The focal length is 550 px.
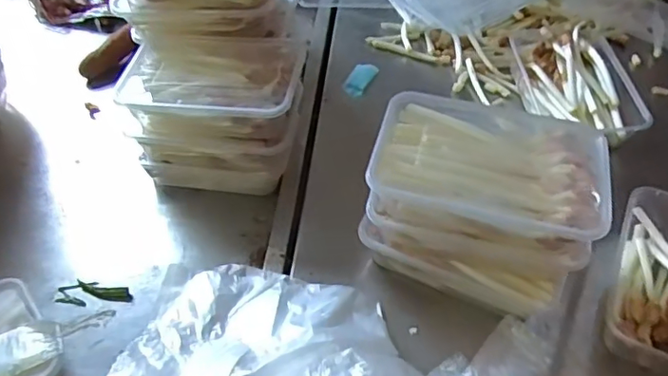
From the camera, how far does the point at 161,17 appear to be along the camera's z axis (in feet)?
1.787

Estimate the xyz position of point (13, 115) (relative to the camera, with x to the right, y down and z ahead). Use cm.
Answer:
(-43.5, -9.9, 72.3)

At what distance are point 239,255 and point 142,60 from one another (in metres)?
0.222

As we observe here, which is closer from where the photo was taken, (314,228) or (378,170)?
(378,170)

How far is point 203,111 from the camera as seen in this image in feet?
1.646

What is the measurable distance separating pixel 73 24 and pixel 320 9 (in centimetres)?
39.0

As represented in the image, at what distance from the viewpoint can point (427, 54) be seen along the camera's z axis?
729 millimetres

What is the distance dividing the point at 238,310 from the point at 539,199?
0.258 metres

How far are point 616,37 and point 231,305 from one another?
0.624m

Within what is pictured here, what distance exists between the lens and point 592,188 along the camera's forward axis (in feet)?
1.343

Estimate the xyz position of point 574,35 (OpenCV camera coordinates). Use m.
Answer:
(0.283, -0.180, 0.662)

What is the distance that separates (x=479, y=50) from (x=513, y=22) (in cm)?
9.7

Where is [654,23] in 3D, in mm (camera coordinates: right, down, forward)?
(439, -226, 778)

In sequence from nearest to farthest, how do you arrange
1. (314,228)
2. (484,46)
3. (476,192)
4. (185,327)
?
(476,192) < (185,327) < (314,228) < (484,46)

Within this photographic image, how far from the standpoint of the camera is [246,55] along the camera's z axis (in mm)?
566

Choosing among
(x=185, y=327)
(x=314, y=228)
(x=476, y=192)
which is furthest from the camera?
(x=314, y=228)

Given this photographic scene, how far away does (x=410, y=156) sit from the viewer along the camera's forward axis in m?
0.421

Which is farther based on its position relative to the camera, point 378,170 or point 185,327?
point 185,327

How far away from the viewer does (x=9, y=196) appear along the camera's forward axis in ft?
2.290

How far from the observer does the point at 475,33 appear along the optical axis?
739 mm

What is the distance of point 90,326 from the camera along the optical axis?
1.594 ft

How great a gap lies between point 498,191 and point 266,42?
29.2 cm

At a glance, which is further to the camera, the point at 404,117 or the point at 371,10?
the point at 371,10
